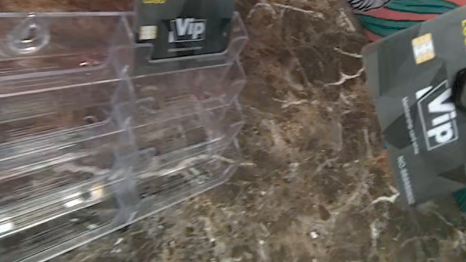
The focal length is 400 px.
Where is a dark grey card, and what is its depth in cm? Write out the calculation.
Pixel: (441, 148)
Endpoints: (417, 25), (464, 187)
Size in pixels = √((464 - 417)² + (187 - 25)²) = 169 px
Real size ≈ 8.0 cm
Depth = focal length · real size / size in pixels = 400 · 8.0 / 169 = 18.9 cm
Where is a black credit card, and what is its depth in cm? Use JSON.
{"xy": [183, 19], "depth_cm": 28.5}
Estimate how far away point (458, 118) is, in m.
0.188
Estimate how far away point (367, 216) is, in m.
0.471
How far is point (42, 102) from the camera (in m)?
0.229
